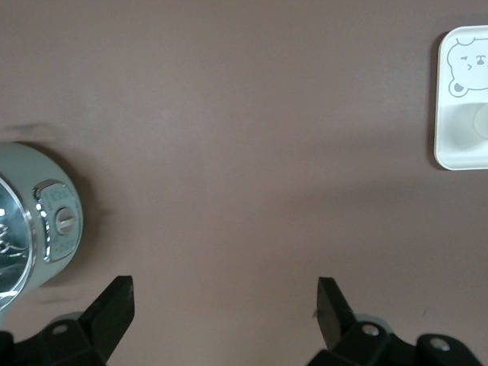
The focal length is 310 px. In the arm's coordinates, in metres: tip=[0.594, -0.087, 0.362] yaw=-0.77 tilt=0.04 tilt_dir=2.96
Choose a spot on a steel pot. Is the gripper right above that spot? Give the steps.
Steel pot: at (25, 221)
Where the gripper would land: (246, 188)
Error right in the picture ≈ -0.289 m
Error up in the picture ≈ -0.020 m
Picture right, in the arm's axes = (cos(yaw), sin(yaw)) = (cos(-0.77), sin(-0.77)) = (0.718, -0.696)
Picture up, in the arm's axes = (-sin(yaw), cos(yaw)) = (0.696, 0.718)
Move = error right × picture right + error up × picture up = -0.289 × (0.718, -0.696) + (-0.020) × (0.696, 0.718) = (-0.221, 0.187) m
Target = tip + move = (0.594, -0.087) + (-0.221, 0.187) = (0.373, 0.100) m
Length of the move = √((-0.221)² + 0.187²) = 0.289 m
Lined up (within 0.02 m)? 0.289 ≥ 0.02, so no
